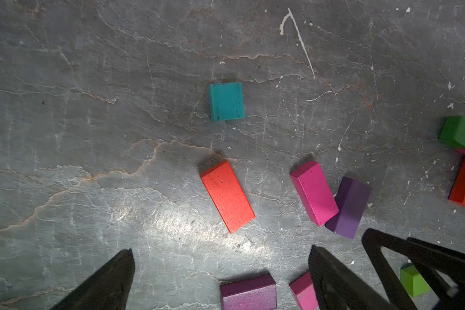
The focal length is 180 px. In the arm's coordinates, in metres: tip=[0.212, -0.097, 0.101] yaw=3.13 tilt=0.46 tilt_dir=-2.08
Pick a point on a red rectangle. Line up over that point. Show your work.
Red rectangle: at (227, 196)
Spot straight below the gripper: (200, 205)
Gap right in the image ≈ 0.024 m
Gap up in the image ≈ 0.010 m
Image right, in the arm's axes = (cos(yaw), sin(yaw)) = (cos(3.13), sin(3.13)) = (-1.000, 0.012)
Image up, in the arm's axes = (-sin(yaw), cos(yaw)) = (-0.012, -1.000)
Move = gap right · image right + gap up · image up = 0.024 · (-1.000, 0.012) + 0.010 · (-0.012, -1.000) = (-0.024, -0.010) m
Goal = tip + move = (0.212, -0.097) + (-0.024, -0.010) = (0.188, -0.107) m
Length of the move = √((-0.024)² + (-0.010)²) = 0.026 m
Lined up already (within 0.02 m)? 0.026 ≥ 0.02, so no
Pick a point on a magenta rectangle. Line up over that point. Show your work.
Magenta rectangle: at (314, 192)
Spot straight below the gripper: (200, 205)
Gap right in the image ≈ 0.118 m
Gap up in the image ≈ 0.009 m
Image right, in the arm's axes = (cos(yaw), sin(yaw)) = (cos(3.13), sin(3.13)) = (-1.000, 0.012)
Image up, in the arm's axes = (-sin(yaw), cos(yaw)) = (-0.012, -1.000)
Move = gap right · image right + gap up · image up = 0.118 · (-1.000, 0.012) + 0.009 · (-0.012, -1.000) = (-0.118, -0.008) m
Goal = tip + move = (0.212, -0.097) + (-0.118, -0.008) = (0.094, -0.105) m
Length of the move = √((-0.118)² + (-0.008)²) = 0.118 m
Lined up already (within 0.02 m)? 0.118 ≥ 0.02, so no
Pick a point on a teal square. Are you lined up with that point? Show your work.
Teal square: at (226, 101)
Spot straight below the gripper: (200, 205)
Gap right in the image ≈ 0.022 m
Gap up in the image ≈ 0.092 m
Image right, in the arm's axes = (cos(yaw), sin(yaw)) = (cos(3.13), sin(3.13)) = (-1.000, 0.012)
Image up, in the arm's axes = (-sin(yaw), cos(yaw)) = (-0.012, -1.000)
Move = gap right · image right + gap up · image up = 0.022 · (-1.000, 0.012) + 0.092 · (-0.012, -1.000) = (-0.023, -0.092) m
Goal = tip + move = (0.212, -0.097) + (-0.023, -0.092) = (0.189, -0.189) m
Length of the move = √((-0.023)² + (-0.092)²) = 0.095 m
Lined up (within 0.02 m)? 0.095 ≥ 0.02, so no
